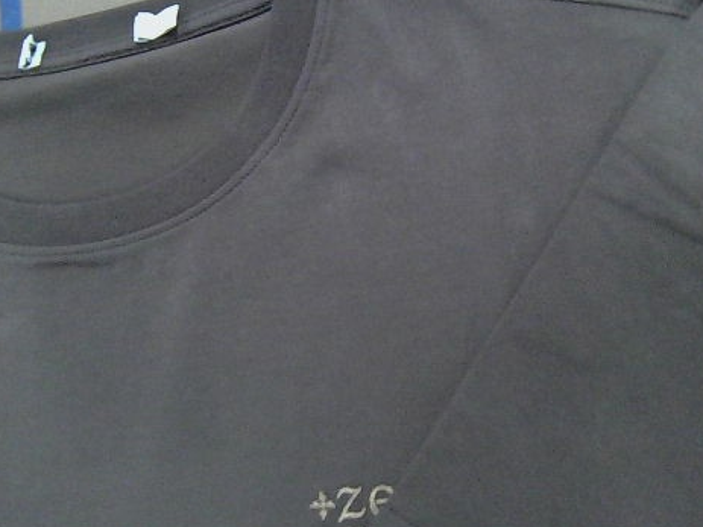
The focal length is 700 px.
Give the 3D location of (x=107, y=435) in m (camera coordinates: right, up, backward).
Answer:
(-0.083, -0.058, -0.237)

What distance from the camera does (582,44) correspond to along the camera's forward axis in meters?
0.237

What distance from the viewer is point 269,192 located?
0.246 meters

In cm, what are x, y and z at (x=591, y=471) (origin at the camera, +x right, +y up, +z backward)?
(6.9, -6.0, -20.4)

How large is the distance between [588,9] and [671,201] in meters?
0.073

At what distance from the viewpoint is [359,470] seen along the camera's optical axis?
0.218 metres

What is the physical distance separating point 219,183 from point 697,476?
17.7 cm

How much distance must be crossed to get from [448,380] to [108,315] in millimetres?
121

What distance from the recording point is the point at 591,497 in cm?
20.2

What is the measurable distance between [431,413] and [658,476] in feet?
0.214

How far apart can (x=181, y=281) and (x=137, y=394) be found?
4.1 centimetres

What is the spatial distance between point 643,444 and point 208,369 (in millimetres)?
136

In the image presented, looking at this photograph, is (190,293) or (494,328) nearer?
(494,328)

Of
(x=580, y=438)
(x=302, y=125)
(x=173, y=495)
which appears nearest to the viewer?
(x=580, y=438)

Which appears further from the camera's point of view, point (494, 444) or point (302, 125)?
point (302, 125)

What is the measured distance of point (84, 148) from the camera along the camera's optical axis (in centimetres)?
26.7

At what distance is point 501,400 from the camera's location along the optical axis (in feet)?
0.702

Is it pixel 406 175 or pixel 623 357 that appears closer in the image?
pixel 623 357

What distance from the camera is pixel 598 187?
0.223 meters

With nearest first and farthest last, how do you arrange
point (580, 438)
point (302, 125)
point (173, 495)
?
point (580, 438) → point (173, 495) → point (302, 125)

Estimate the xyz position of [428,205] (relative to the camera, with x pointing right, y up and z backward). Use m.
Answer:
(0.026, 0.019, -0.234)

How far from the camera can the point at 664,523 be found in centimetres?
19.7

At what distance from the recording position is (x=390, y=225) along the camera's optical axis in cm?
23.5
